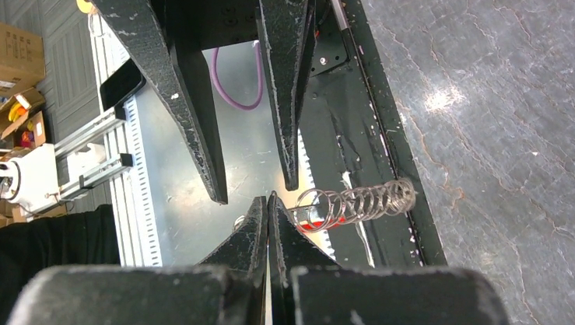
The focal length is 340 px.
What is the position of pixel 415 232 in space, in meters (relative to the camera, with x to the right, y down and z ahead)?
(0.167, 0.092, 0.445)

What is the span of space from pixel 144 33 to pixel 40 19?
10.757 ft

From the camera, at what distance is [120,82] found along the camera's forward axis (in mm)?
720

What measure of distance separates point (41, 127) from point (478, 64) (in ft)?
9.010

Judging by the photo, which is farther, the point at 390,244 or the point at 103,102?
the point at 103,102

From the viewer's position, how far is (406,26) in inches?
18.21

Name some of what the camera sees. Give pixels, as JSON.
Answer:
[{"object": "keyring", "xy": [353, 201]}]

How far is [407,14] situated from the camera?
464 millimetres

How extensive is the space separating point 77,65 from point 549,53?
2.592m

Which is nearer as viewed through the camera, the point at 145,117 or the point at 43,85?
the point at 145,117

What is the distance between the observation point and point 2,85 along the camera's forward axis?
241.0 cm

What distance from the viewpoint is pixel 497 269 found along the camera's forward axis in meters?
0.396

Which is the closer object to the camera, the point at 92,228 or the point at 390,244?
the point at 390,244

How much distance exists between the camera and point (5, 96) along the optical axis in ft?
8.295

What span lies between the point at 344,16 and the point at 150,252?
0.560m

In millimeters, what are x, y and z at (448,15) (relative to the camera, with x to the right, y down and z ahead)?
(207, -190, 440)

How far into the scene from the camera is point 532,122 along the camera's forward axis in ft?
1.281

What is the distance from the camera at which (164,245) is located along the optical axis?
64.6cm
